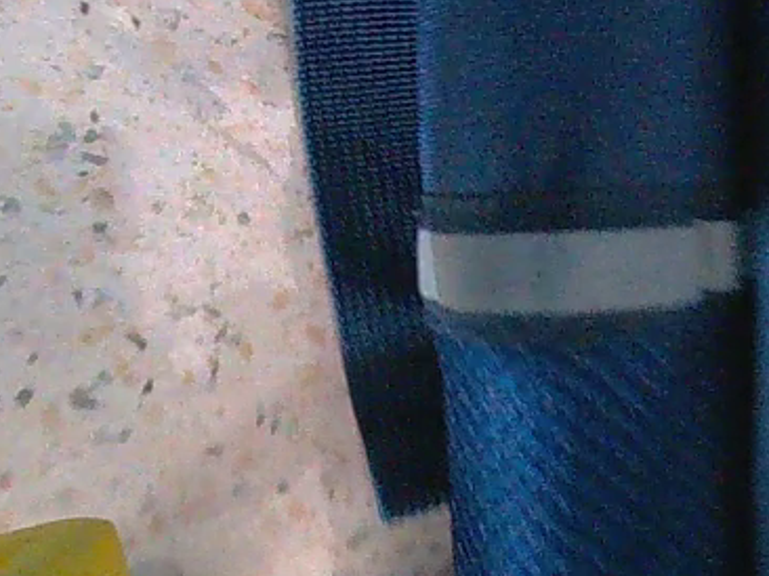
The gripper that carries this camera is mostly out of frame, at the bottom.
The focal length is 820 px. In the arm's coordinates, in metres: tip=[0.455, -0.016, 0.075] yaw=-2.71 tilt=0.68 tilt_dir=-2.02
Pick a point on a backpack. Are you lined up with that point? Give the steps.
Backpack: pixel (736, 99)
Where the gripper would land if it went straight down: (336, 444)
Gap right in the picture ≈ 0.039 m
Gap up in the picture ≈ 0.056 m
Picture right, in the arm's axes = (cos(yaw), sin(yaw)) = (cos(-2.71), sin(-2.71)) = (-0.908, -0.418)
Picture up, in the arm's axes = (-sin(yaw), cos(yaw)) = (0.418, -0.908)
Move = gap right * picture right + gap up * picture up = 0.039 * (-0.908, -0.418) + 0.056 * (0.418, -0.908) = (-0.012, -0.067) m
Goal = tip + move = (0.455, -0.016) + (-0.012, -0.067) = (0.443, -0.083) m
Distance to move = sqrt((-0.012)^2 + (-0.067)^2) = 0.068 m
Lined up (within 0.02 m)? 0.068 >= 0.02, so no
